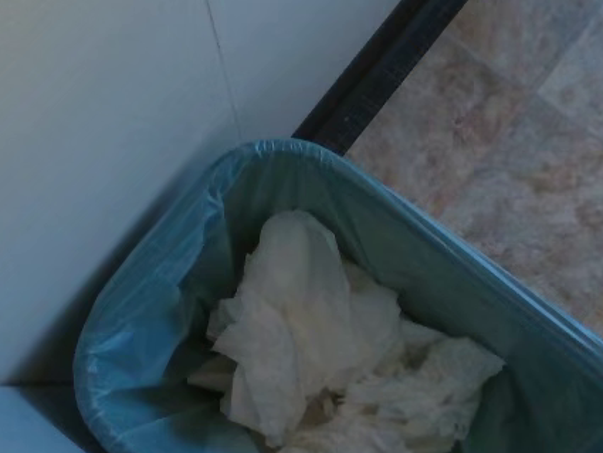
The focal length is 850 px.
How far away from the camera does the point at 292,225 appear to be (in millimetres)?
763

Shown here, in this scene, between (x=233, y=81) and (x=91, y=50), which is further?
(x=233, y=81)

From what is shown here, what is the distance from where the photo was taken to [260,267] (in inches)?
30.63

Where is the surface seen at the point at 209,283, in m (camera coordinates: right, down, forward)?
(-0.082, 0.050, 0.752)

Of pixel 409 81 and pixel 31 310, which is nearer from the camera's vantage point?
pixel 31 310

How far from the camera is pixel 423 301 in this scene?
2.634 ft

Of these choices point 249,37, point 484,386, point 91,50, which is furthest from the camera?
point 484,386

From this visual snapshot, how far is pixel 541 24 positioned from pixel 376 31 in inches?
9.69

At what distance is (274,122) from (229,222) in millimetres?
146

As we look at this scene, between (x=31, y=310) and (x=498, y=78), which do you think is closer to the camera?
(x=31, y=310)

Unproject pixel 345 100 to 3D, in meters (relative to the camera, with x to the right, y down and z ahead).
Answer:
(0.055, -0.158, 1.060)

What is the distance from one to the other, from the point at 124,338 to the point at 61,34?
306 mm

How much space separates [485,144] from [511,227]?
4.38 inches

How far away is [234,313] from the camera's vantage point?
77.8 cm

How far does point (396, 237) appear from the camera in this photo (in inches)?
27.17

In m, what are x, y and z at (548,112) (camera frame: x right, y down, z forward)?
(0.315, -0.145, 1.089)

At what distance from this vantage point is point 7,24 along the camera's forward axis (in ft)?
1.02

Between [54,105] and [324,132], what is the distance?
0.69 metres

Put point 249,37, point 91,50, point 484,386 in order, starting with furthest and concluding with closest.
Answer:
point 484,386, point 249,37, point 91,50

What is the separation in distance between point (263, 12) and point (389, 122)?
20.74 inches

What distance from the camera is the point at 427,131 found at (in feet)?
3.52

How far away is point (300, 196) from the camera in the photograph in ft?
2.37

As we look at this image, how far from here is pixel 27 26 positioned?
1.061 ft
